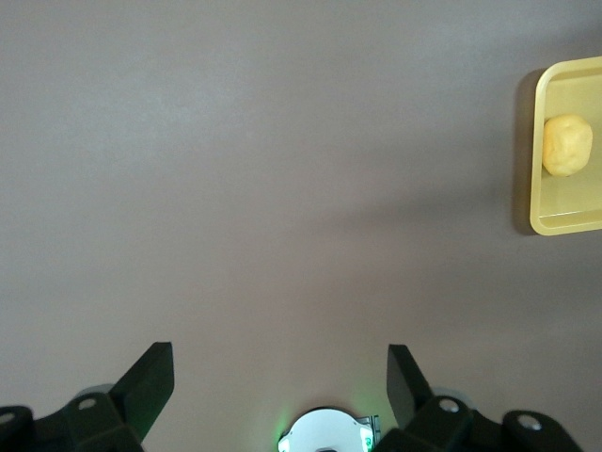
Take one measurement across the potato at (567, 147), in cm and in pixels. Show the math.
Real size ≈ 9.1 cm
Edges: (567, 114), (567, 175)
Size in pixels = 175 − 114 = 61 px
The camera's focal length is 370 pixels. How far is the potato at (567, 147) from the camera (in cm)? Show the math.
Distance from the camera = focal length × real size / size in pixels = 370 × 9.1 / 61 = 55.2 cm
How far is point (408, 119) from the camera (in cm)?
55.4
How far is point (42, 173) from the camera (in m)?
0.567
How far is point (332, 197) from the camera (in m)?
0.584
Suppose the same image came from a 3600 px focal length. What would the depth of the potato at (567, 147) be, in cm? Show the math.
Distance from the camera = focal length × real size / size in pixels = 3600 × 9.1 / 61 = 537.0 cm
